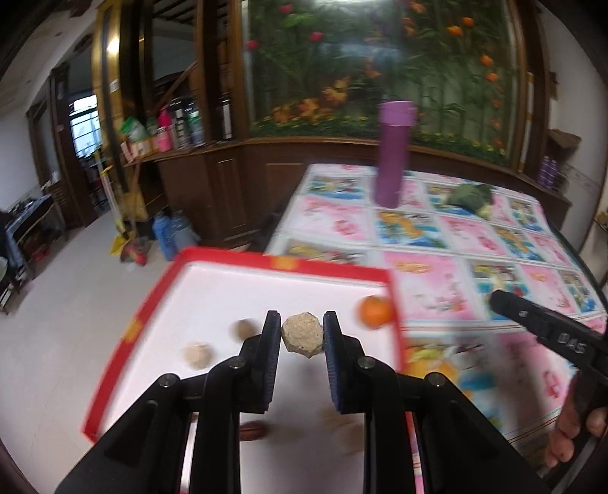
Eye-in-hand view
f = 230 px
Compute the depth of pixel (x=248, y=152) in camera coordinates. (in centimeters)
It's 130.8 cm away.
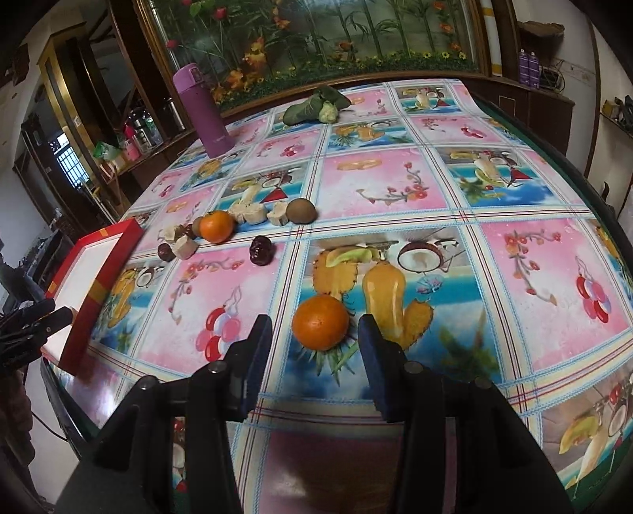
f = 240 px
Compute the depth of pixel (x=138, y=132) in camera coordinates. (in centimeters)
It's 131.7 cm away.
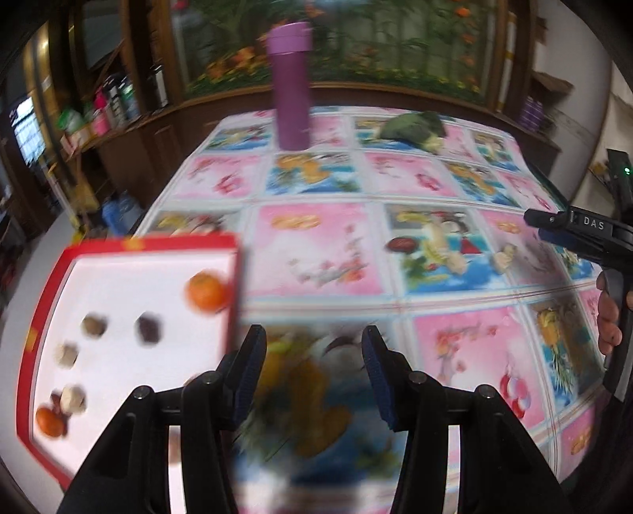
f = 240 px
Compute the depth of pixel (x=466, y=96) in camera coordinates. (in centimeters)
It's 90.9 cm away.
